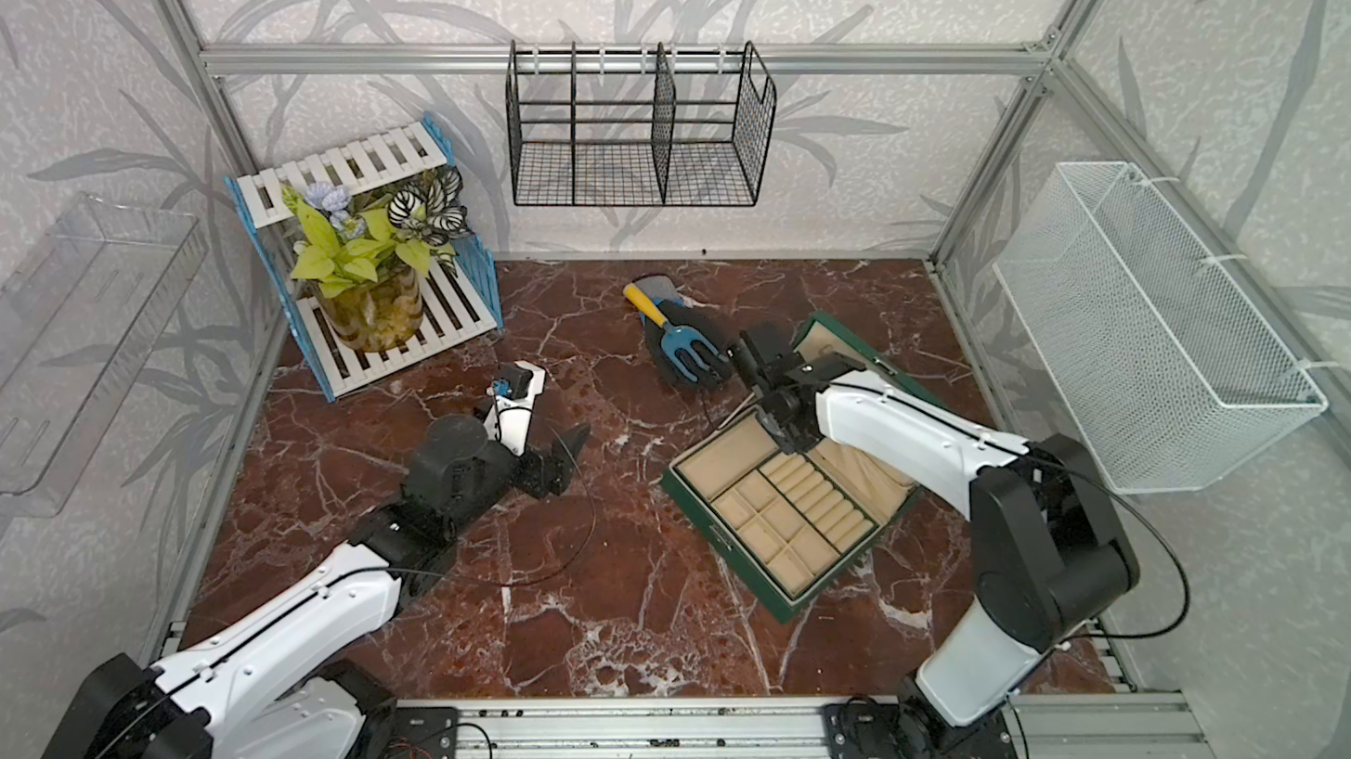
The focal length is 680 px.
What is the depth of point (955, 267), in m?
1.25
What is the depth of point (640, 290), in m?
1.16
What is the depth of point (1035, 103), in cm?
100.0
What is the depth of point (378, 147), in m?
1.00
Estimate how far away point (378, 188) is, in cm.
95.3
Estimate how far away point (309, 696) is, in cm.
61.8
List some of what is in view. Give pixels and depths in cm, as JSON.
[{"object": "potted plant glass vase", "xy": [367, 259], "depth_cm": 88.1}, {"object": "white mesh basket", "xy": [1169, 379], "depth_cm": 64.6}, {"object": "black wire basket", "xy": [587, 126], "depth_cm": 107.8}, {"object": "white blue slatted crate", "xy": [461, 302], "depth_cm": 114.3}]
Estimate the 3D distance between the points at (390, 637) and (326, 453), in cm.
28.4
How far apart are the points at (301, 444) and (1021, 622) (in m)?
0.89
